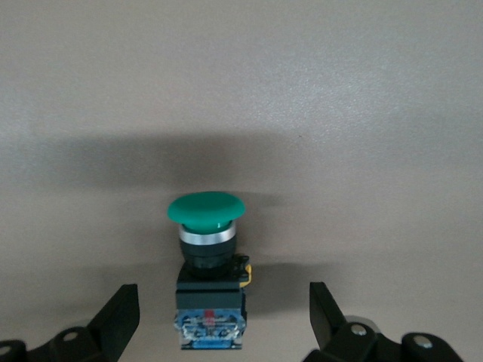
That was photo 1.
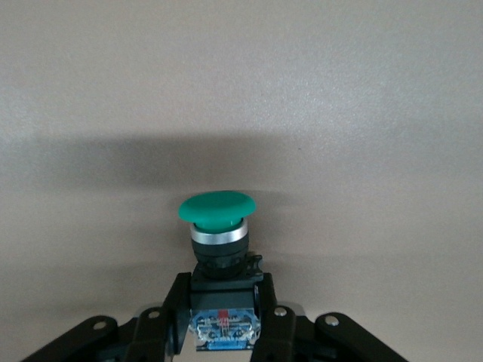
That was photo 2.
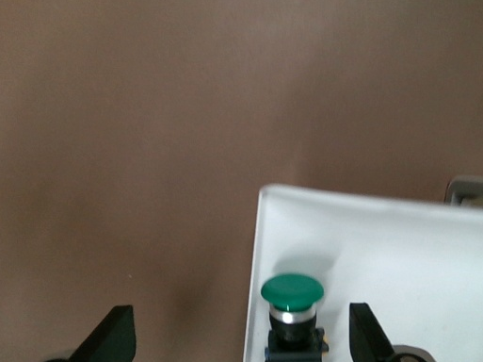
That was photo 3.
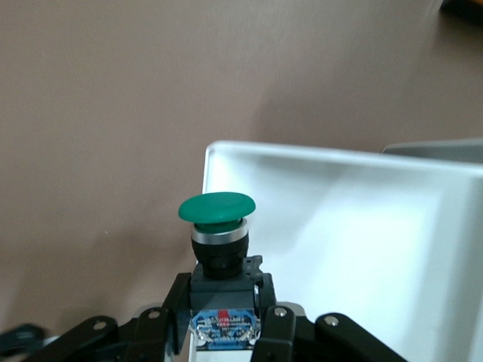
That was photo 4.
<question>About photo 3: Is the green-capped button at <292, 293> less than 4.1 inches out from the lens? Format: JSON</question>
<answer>{"estimate": false}</answer>
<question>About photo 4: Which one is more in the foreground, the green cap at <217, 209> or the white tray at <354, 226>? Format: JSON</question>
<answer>{"estimate": "green cap"}</answer>
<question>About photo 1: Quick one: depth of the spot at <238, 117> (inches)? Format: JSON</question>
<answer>{"estimate_in": 5.9}</answer>
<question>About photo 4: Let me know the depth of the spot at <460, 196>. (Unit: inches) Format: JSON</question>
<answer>{"estimate_in": 9.0}</answer>
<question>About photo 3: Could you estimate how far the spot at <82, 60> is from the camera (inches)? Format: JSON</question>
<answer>{"estimate_in": 12.4}</answer>
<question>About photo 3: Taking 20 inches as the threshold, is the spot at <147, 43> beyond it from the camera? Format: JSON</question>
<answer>{"estimate": false}</answer>
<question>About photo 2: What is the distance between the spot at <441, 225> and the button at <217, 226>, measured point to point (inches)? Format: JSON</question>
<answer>{"estimate_in": 4.9}</answer>
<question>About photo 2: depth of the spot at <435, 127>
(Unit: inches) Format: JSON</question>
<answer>{"estimate_in": 5.9}</answer>
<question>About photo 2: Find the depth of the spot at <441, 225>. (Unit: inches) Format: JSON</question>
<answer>{"estimate_in": 6.3}</answer>
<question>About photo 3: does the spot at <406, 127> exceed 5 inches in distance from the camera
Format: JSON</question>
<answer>{"estimate": true}</answer>
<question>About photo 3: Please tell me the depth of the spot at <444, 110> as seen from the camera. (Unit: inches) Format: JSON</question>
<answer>{"estimate_in": 11.7}</answer>
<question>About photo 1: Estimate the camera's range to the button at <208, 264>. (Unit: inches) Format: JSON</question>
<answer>{"estimate_in": 5.4}</answer>
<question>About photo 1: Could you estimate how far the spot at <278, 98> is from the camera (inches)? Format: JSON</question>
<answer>{"estimate_in": 5.8}</answer>
